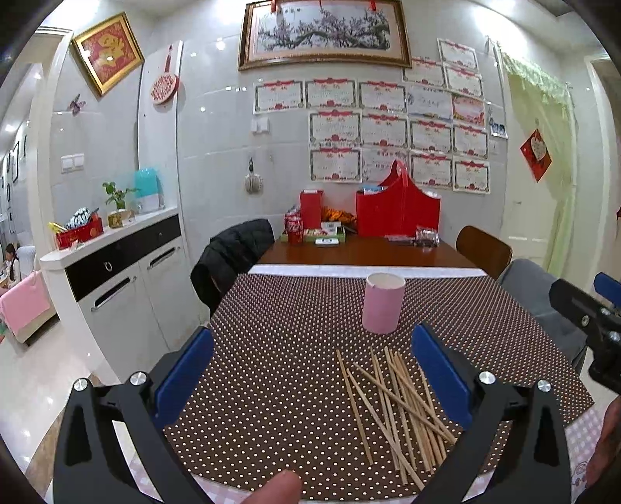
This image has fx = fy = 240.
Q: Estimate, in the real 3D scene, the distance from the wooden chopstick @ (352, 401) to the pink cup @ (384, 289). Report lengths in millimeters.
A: Around 210 millimeters, point to point.
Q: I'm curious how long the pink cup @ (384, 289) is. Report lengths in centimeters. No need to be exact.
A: Around 13 centimeters long.
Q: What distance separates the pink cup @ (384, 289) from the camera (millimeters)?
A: 429 millimeters.
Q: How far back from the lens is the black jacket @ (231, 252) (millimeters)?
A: Estimated at 842 millimeters.
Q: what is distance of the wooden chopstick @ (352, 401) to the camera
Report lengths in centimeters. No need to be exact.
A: Around 31 centimeters.
